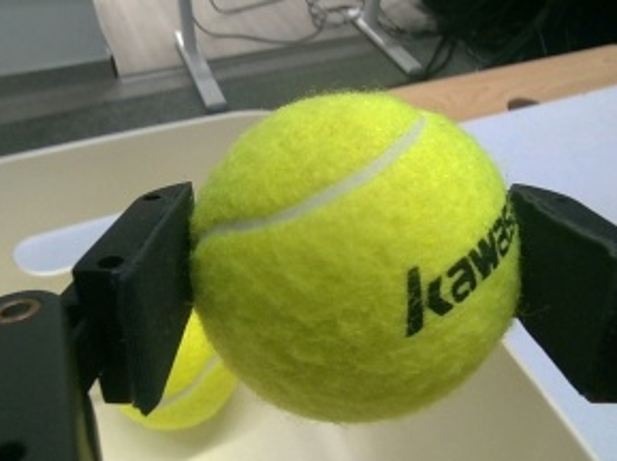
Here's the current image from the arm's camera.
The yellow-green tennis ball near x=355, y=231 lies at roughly 0.06 metres from the camera.
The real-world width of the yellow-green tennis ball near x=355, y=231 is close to 0.05 metres.
